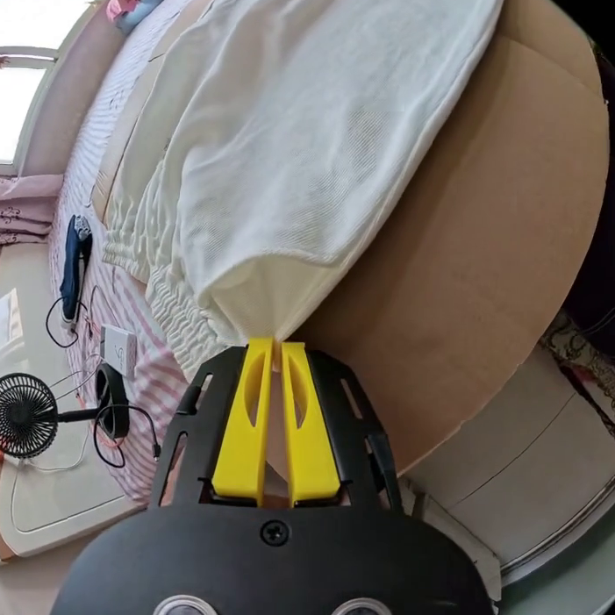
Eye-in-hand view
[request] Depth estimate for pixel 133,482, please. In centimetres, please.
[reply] Estimated at 44.1 centimetres.
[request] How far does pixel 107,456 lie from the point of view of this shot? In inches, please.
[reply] 18.7 inches or so.
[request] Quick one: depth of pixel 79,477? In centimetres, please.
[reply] About 40.9 centimetres from the camera.
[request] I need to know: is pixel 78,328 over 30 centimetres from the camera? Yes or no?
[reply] yes
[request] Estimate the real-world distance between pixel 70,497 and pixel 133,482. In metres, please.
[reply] roughly 0.239 metres
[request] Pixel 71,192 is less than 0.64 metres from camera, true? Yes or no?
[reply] no
